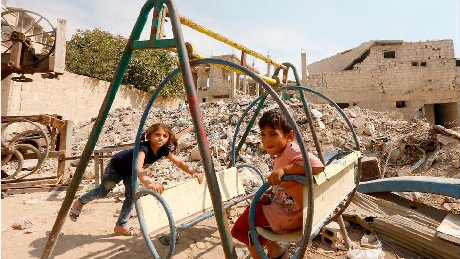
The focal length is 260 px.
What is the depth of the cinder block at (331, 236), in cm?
240.0
